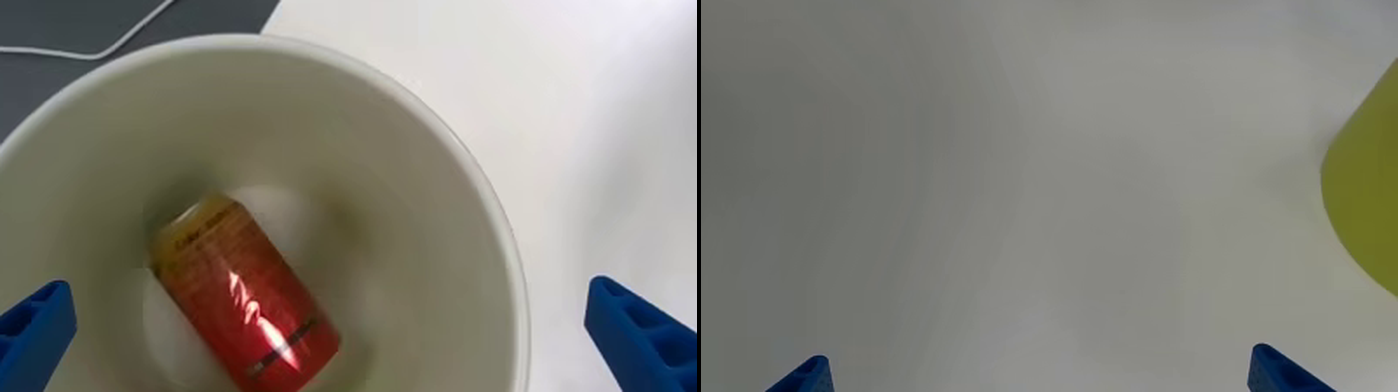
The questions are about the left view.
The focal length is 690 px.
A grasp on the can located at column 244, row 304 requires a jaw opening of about six centimetres.
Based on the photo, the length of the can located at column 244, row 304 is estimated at twelve centimetres.
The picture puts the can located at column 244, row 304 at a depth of thirty-eight centimetres.
